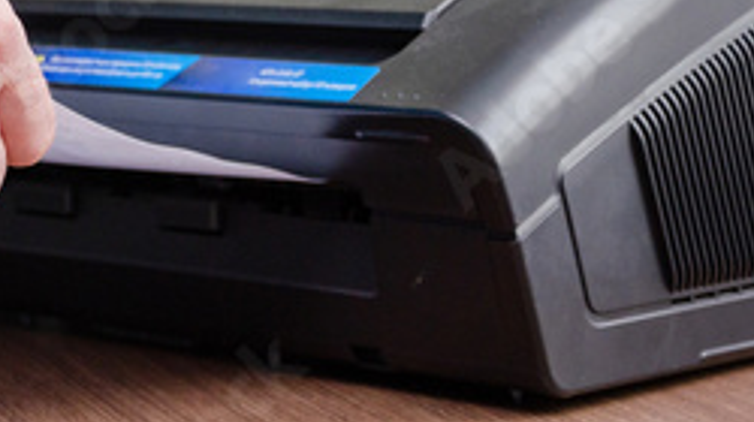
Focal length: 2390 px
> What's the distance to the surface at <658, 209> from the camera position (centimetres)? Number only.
69.2
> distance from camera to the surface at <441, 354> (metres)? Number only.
0.686
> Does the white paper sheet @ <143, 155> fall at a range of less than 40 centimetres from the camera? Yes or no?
no
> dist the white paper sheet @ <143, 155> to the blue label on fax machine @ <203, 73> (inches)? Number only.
1.6
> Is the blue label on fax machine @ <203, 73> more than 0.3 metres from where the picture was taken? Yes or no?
yes
